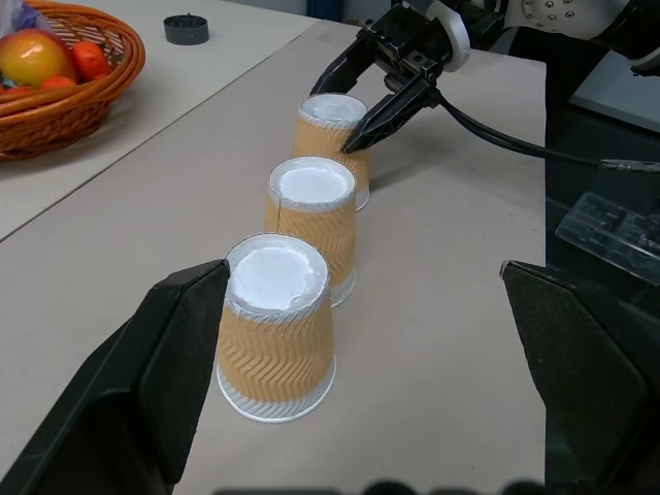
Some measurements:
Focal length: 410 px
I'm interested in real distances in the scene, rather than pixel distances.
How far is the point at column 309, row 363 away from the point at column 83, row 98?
About 11.5 inches, straight-line.
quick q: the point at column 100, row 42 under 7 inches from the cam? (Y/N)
N
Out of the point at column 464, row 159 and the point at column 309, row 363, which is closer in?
The point at column 309, row 363, by the look of it.
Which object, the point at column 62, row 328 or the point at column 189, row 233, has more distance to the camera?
That's the point at column 189, row 233.
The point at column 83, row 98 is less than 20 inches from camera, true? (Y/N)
Y
